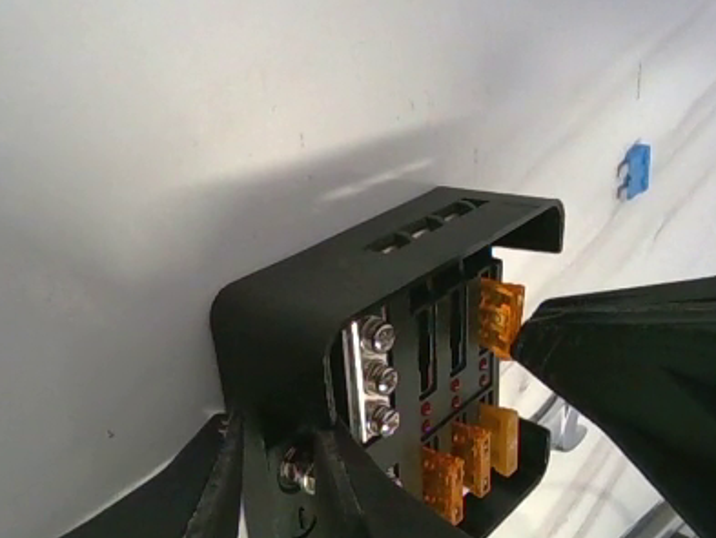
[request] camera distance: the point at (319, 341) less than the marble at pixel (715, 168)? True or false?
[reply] True
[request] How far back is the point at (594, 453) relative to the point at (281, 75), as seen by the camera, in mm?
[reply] 196
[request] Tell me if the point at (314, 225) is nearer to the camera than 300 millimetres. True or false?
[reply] True
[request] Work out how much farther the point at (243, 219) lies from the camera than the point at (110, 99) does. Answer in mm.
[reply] 28
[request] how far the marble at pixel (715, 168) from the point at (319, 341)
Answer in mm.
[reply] 326
